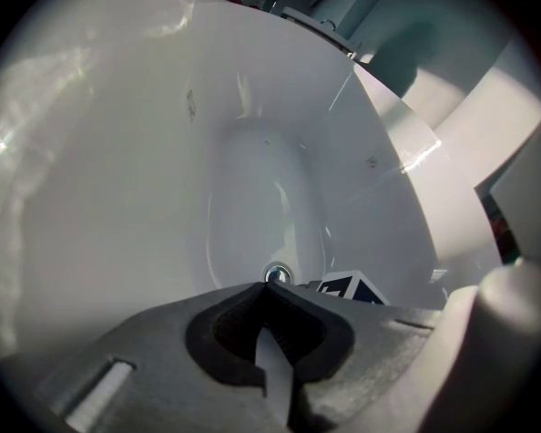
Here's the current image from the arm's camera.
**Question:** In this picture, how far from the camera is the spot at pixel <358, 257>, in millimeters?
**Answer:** Looks like 360 mm.

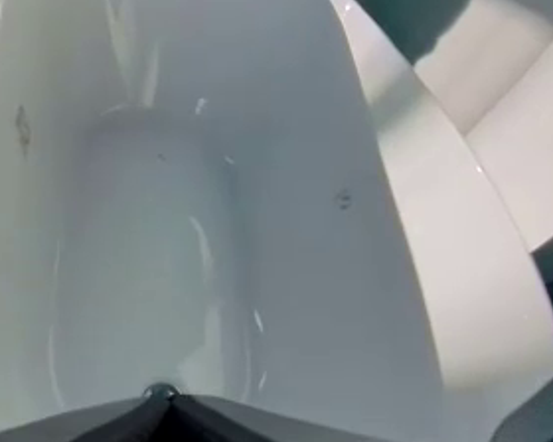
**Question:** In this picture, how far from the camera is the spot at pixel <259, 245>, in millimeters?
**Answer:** Looks like 615 mm.

